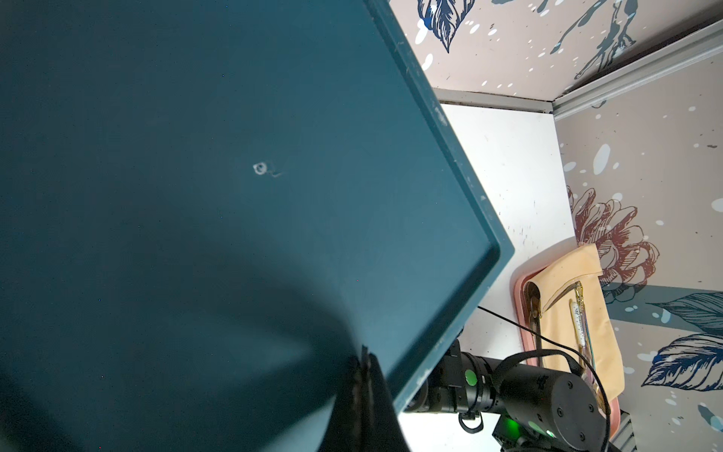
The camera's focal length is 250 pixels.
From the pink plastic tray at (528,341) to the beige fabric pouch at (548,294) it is 9.5cm.
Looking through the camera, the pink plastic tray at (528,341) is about 47.3cm away.
